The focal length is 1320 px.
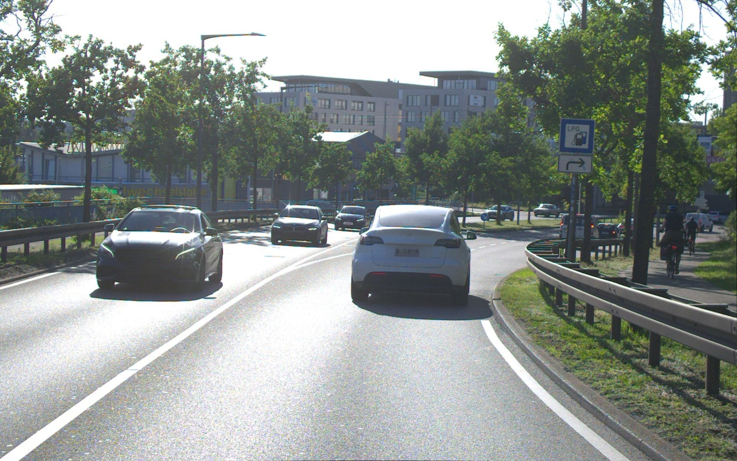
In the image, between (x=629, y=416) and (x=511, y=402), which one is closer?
(x=629, y=416)

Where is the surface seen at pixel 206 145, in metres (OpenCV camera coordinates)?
(-6.56, -3.26, 54.06)

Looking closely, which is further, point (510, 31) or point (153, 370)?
point (510, 31)

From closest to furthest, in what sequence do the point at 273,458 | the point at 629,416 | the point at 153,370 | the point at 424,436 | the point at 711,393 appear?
the point at 273,458 < the point at 424,436 < the point at 629,416 < the point at 711,393 < the point at 153,370

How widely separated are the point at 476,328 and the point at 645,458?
9.12m

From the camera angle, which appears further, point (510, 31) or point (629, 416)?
point (510, 31)

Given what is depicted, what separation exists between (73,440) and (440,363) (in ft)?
17.5

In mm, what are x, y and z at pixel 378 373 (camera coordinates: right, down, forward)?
(115, 1368, 12293)

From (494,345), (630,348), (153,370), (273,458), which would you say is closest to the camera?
(273,458)

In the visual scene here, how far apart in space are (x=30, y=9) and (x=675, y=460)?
2363 centimetres

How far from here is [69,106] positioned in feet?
123

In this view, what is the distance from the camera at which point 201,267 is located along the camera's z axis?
896 inches

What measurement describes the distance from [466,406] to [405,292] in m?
10.1

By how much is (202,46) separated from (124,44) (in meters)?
26.0

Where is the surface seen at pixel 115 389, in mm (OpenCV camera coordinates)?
(-2078, 1344, 10898)

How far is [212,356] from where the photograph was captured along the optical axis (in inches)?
529

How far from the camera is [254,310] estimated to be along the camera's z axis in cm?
1918

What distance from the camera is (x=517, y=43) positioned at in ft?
88.6

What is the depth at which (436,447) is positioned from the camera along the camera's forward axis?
8.61 m

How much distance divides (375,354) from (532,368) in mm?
1793

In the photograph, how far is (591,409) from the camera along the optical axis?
33.4ft

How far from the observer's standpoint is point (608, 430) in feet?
30.7

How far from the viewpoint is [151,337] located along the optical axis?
1520 centimetres
